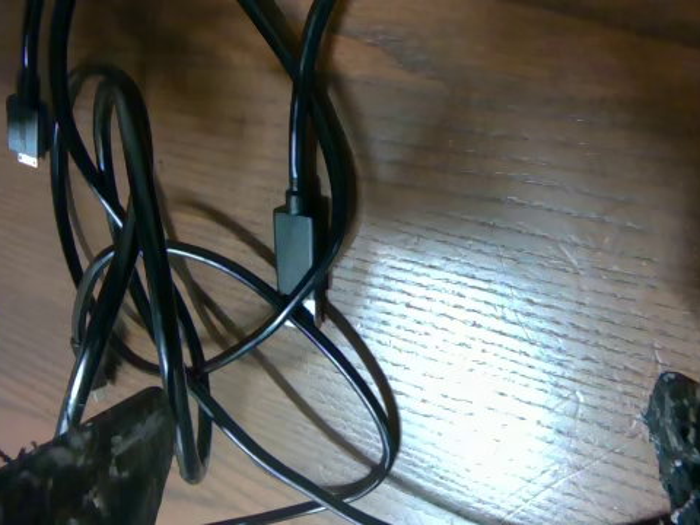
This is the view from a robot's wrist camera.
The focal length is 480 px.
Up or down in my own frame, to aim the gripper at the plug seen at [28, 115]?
Up.
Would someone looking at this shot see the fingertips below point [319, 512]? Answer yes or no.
No.
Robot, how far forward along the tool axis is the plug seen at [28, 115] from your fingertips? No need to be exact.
9 centimeters.
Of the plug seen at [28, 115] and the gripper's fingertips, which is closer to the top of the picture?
The plug seen at [28, 115].
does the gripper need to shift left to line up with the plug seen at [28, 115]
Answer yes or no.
Yes.
